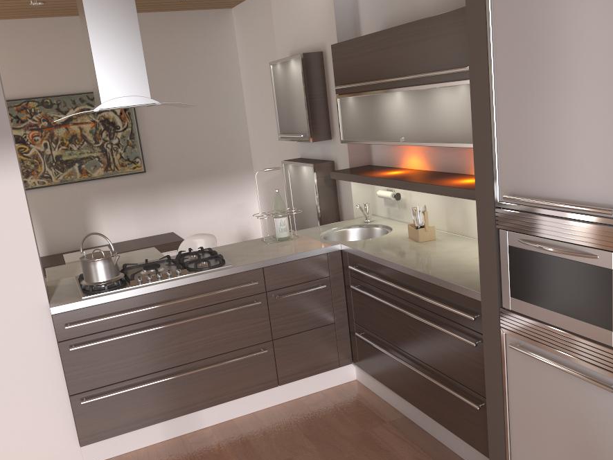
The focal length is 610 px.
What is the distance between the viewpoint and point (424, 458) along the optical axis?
294 centimetres

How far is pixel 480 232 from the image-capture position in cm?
234

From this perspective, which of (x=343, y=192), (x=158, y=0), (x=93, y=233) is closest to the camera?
(x=93, y=233)

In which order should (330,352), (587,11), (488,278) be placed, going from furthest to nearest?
(330,352) > (488,278) > (587,11)

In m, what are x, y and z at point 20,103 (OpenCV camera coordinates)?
(-2.53, -1.12, 5.47)

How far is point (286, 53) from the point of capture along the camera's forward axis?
4.78 meters

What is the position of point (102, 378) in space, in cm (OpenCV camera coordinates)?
(-104, 76, 311)

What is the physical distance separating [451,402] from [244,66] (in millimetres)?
4286

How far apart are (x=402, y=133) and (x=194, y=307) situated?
4.69 ft

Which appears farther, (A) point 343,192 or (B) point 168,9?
(B) point 168,9

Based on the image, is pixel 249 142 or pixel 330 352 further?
pixel 249 142

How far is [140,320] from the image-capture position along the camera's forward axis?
10.3 feet

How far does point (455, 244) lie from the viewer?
327 centimetres

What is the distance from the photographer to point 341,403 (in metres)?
3.57

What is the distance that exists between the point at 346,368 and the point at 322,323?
0.41m

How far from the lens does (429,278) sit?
9.15ft

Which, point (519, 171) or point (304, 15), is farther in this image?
point (304, 15)

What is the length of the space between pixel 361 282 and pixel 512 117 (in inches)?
61.0

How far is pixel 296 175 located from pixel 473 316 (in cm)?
238

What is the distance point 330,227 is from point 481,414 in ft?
5.76

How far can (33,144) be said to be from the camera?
556 centimetres

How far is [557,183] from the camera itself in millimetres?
1958

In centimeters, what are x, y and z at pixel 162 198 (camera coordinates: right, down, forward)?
(-143, -31, 612)
